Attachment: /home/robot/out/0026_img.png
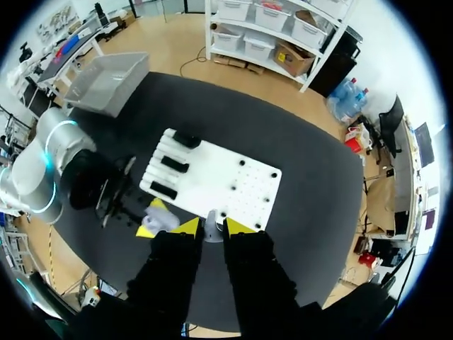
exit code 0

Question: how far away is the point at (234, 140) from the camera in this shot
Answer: 13.9 inches

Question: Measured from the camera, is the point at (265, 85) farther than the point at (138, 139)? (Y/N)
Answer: Y

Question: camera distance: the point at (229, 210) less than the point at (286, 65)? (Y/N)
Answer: Y

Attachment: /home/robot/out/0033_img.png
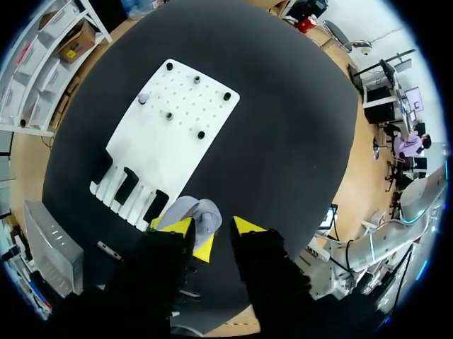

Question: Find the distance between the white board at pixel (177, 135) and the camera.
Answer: 9.1 inches

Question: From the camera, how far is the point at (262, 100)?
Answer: 9.9 inches

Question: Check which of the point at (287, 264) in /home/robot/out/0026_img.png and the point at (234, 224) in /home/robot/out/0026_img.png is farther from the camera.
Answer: the point at (287, 264) in /home/robot/out/0026_img.png

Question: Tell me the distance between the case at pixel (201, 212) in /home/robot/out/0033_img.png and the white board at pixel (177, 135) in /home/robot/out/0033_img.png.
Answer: 6.2 inches

